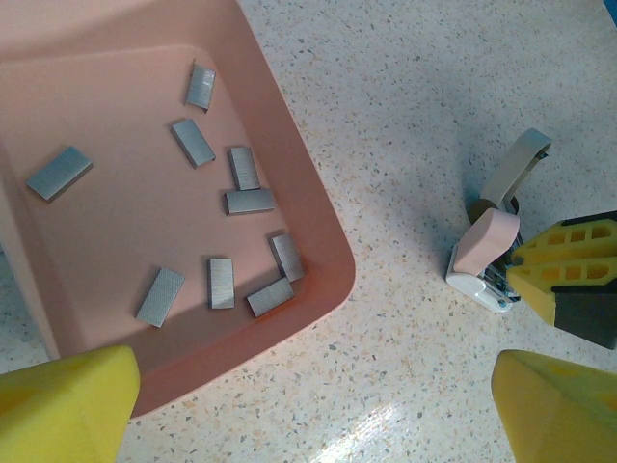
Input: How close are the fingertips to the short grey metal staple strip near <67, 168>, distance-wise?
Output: 15.5 centimeters.
